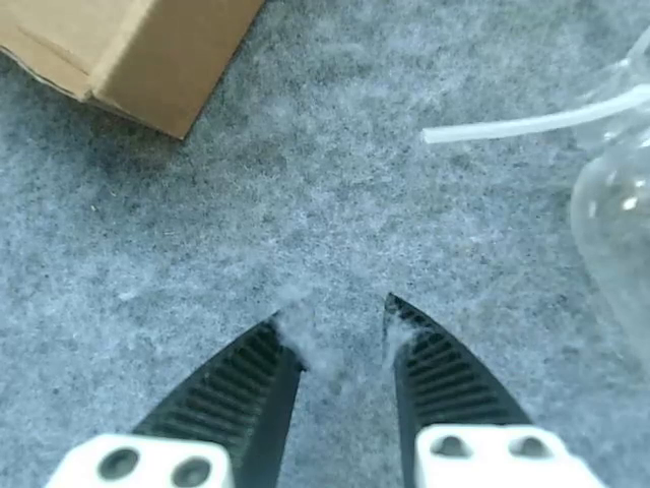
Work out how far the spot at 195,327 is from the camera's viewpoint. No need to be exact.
14 cm

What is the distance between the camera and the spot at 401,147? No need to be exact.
13 cm

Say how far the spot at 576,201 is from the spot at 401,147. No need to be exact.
5 cm

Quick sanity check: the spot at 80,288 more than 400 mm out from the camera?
no

